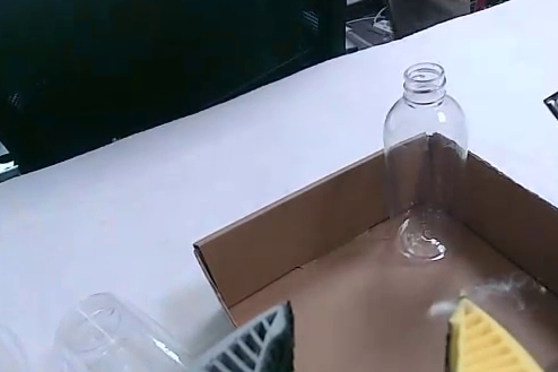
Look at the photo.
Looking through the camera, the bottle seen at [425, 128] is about 24.9 cm away.
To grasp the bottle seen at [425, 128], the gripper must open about 4.4 cm.
